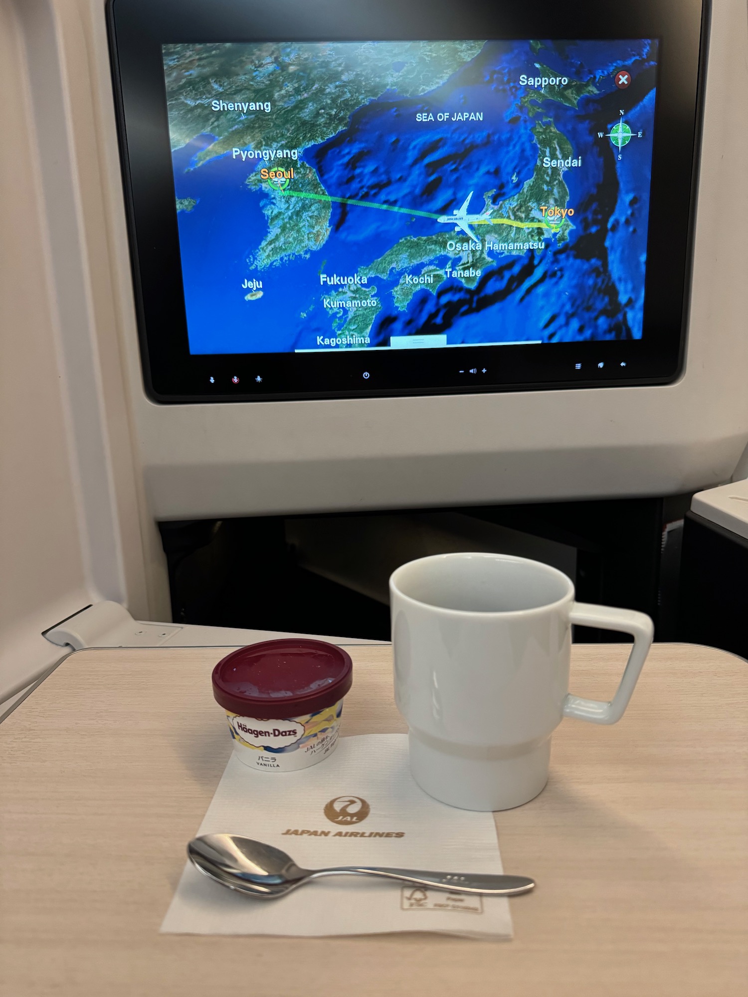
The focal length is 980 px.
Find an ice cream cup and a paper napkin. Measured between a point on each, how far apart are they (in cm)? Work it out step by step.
Ice cream cup: at (283, 701), depth ~ 46.8 cm
Paper napkin: at (346, 832), depth ~ 43.6 cm
Gap in the image plane ~ 6.0 cm
Depth gap = 46.8 - 43.6 = 3.2 cm
Distance = sqrt(gap in the image plane**2 + depth gap**2) = sqrt(6.0**2 + 3.2**2) = 6.8 cm
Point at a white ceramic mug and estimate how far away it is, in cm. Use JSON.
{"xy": [493, 671], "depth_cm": 42.3}
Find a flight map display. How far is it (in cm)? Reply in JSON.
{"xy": [410, 190], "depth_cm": 75.2}
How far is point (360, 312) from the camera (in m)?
0.772
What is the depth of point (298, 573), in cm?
99.4
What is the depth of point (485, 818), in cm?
44.4
